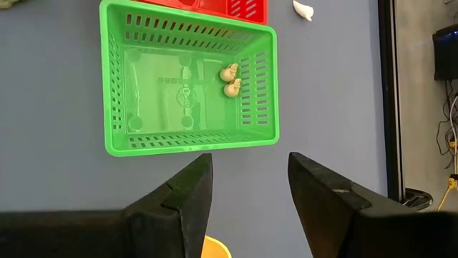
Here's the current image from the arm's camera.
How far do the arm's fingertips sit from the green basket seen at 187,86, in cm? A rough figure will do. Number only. 16
